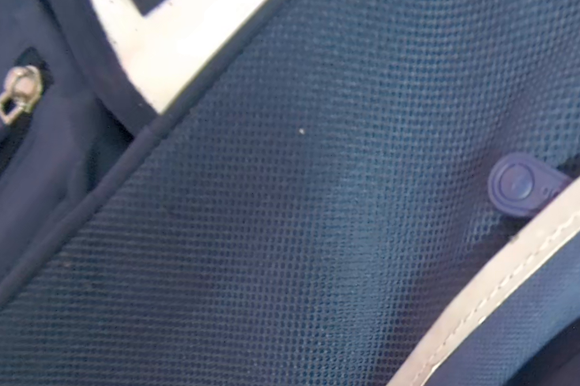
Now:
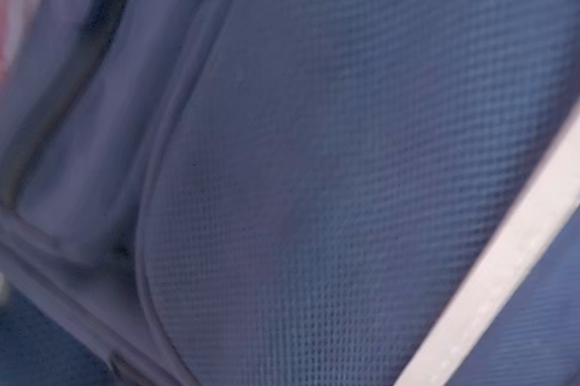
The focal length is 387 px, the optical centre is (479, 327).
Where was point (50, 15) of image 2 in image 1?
out of view
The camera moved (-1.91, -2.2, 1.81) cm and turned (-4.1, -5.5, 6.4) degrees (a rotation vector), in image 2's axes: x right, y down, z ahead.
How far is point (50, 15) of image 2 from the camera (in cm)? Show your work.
Same point in image 1: out of view, so can't triangulate
Depth by eye ≈ 10.2 cm
